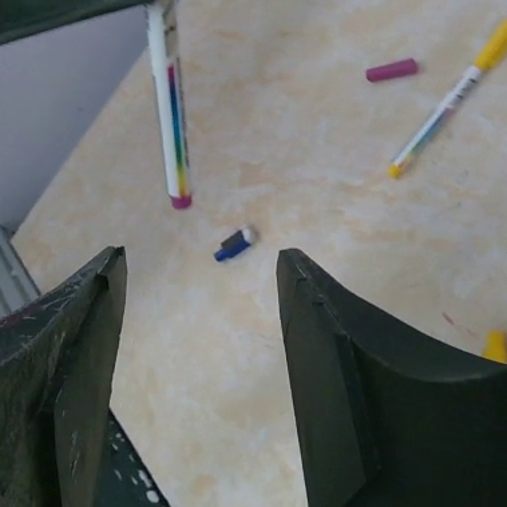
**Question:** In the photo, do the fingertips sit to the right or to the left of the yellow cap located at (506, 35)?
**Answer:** left

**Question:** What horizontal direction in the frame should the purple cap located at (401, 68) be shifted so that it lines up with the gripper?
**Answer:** left

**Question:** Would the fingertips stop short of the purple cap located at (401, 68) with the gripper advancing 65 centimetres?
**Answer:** no

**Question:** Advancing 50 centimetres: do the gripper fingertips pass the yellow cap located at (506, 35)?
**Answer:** yes

